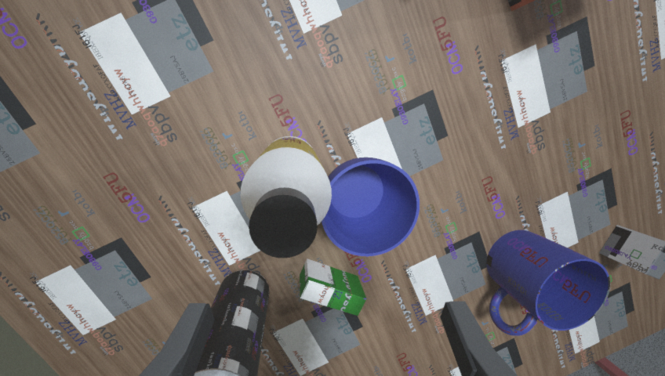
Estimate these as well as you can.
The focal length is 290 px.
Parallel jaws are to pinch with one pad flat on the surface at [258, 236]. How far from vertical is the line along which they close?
About 0°.
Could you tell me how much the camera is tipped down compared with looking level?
About 74°.
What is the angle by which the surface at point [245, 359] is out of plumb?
About 0°.
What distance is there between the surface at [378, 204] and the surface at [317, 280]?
About 0.102 meters.
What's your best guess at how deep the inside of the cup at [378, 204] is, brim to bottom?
About 0.060 meters.
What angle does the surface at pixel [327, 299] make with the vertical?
About 90°.
